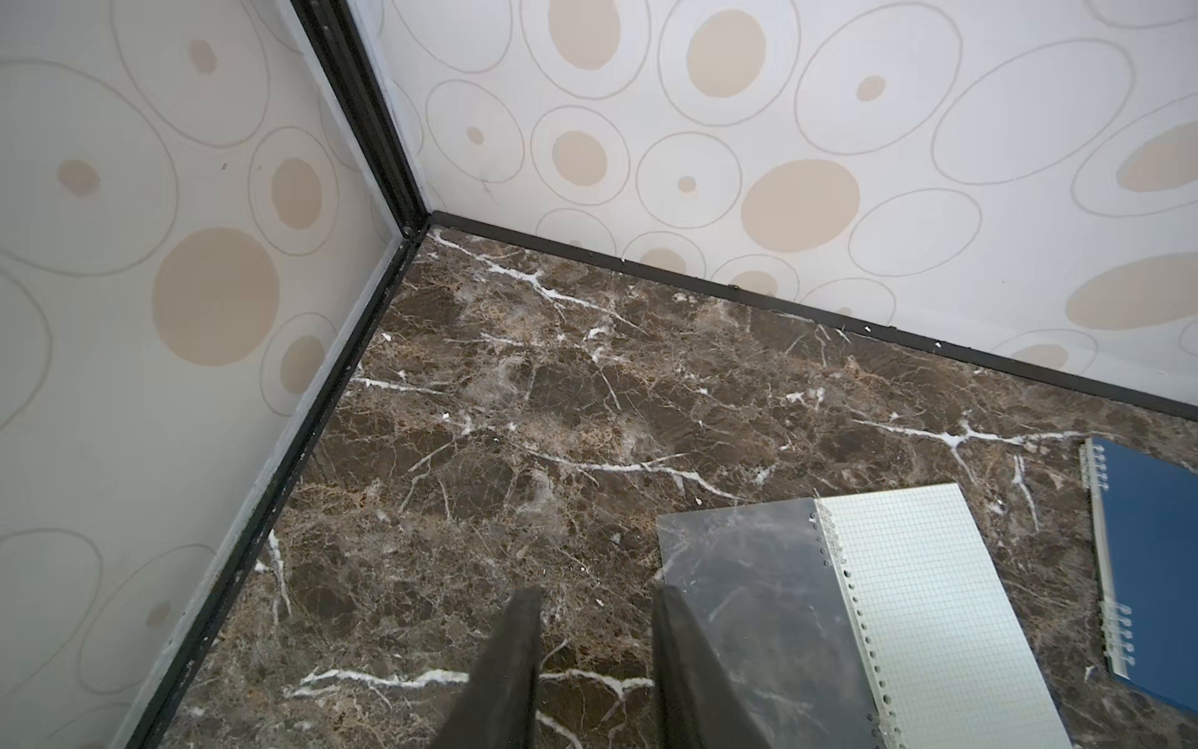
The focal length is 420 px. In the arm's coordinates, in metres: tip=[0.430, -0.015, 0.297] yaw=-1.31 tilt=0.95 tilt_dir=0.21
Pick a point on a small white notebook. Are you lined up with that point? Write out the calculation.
Small white notebook: at (921, 585)
Where the gripper would land, going straight down: (569, 607)
Error right in the picture: about 0.311 m
Error up in the picture: about 0.016 m
Picture right, in the arm's axes = (cos(yaw), sin(yaw)) = (cos(-1.31), sin(-1.31)) = (0.258, -0.966)
Picture up, in the arm's axes = (-sin(yaw), cos(yaw)) = (0.966, 0.258)
Move = error right * picture right + error up * picture up = 0.311 * (0.258, -0.966) + 0.016 * (0.966, 0.258) = (0.096, -0.296) m
Target = tip + move = (0.430, -0.015) + (0.096, -0.296) = (0.526, -0.311) m
Length of the move = sqrt(0.096^2 + (-0.296)^2) = 0.311 m
Lined up (within 0.02 m)? 0.311 >= 0.02, so no
